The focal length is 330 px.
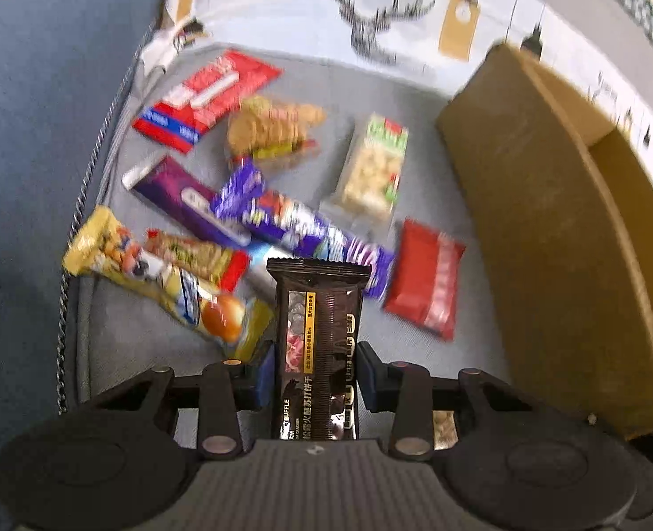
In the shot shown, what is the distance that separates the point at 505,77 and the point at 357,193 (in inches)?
7.22

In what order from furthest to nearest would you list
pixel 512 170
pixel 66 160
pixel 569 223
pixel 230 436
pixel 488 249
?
pixel 488 249
pixel 512 170
pixel 569 223
pixel 66 160
pixel 230 436

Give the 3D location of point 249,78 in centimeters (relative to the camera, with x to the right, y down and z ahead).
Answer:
(-6.9, -17.1, 26.1)

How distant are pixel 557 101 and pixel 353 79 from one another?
24.5 cm

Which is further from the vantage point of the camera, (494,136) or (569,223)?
(494,136)

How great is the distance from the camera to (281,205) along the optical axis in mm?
180

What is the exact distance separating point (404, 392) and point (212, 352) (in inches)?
4.69

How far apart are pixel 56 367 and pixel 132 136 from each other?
0.183 m

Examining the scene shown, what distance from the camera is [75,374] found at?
0.415 ft

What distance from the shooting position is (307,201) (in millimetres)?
231

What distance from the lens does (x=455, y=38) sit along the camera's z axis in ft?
1.313

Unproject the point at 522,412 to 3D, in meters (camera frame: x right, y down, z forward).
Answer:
(0.048, 0.035, 0.064)

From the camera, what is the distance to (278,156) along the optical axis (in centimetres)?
19.6

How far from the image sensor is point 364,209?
0.713 ft

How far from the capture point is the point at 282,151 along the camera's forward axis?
194 mm

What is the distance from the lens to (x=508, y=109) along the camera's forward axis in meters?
0.229

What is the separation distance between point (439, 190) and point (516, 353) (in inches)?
6.17

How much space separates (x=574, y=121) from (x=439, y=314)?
0.345 m

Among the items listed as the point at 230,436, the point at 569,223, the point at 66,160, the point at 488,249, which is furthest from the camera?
the point at 488,249

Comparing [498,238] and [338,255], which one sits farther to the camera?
[498,238]

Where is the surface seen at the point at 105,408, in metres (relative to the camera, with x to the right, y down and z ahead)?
(-0.056, 0.036, 0.064)

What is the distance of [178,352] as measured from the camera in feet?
0.532

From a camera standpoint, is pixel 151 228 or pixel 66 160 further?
pixel 151 228
